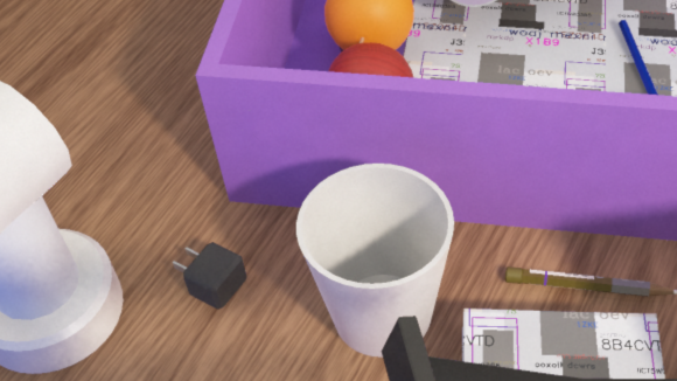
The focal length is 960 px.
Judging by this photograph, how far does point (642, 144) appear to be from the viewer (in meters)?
0.561

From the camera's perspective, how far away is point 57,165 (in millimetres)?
524

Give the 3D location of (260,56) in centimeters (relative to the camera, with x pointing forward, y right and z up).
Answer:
(68.3, -5.5, 9.4)

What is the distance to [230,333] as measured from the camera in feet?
1.989

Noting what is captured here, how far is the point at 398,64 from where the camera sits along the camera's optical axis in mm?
638

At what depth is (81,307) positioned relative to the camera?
23.07 inches

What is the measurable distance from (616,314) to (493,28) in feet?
0.888

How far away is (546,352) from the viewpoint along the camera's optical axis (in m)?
0.533

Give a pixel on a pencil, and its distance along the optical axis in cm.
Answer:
(586,282), 59.7 cm

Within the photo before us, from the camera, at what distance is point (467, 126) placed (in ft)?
1.890

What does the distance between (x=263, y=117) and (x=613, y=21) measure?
295 millimetres

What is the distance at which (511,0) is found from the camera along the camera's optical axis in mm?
747

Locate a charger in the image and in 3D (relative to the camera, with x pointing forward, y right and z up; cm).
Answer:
[214, 275], at (60.4, -7.8, -5.3)

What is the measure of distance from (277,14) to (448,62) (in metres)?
0.132

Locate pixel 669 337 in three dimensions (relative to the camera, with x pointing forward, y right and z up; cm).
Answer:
(57.8, 20.3, -9.0)
